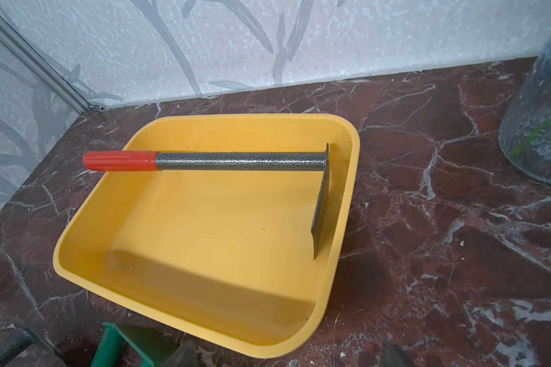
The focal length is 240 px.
[request] Required end-effector translation to the red handle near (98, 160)?
[reply] Left: 0.262 m / up: 0.003 m / forward: 0.262 m.
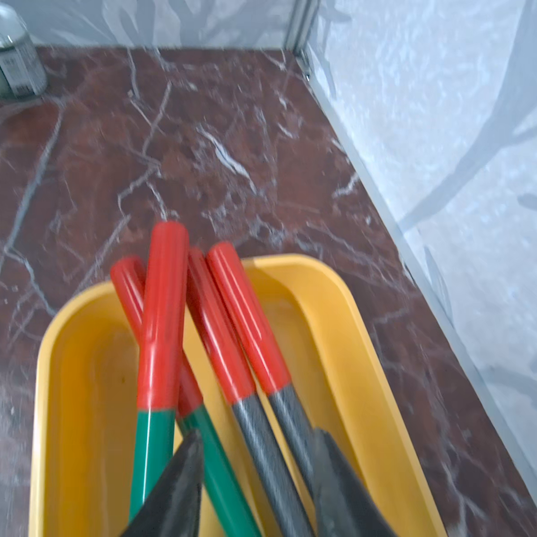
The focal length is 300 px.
[request] Required end-effector translation to the green shaft near (222, 485)?
[reply] Left: 0.023 m / down: 0.122 m / forward: 0.058 m.
